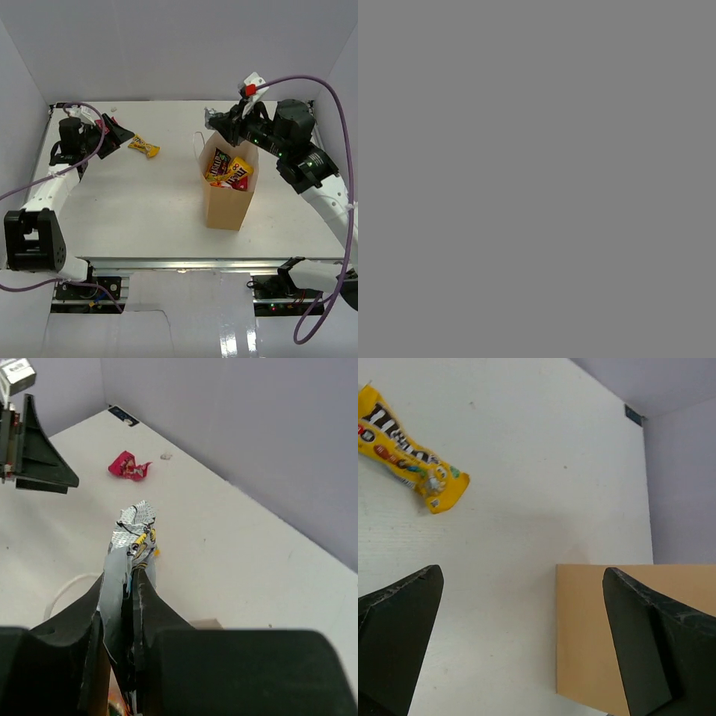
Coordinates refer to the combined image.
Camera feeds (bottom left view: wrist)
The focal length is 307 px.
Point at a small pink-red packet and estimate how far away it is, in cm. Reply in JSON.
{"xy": [128, 467], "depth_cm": 74.4}
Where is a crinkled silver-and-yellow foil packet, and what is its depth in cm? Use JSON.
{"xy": [137, 526], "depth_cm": 14.0}
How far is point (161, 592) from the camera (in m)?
0.576
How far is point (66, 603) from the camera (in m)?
0.563
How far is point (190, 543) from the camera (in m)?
0.637
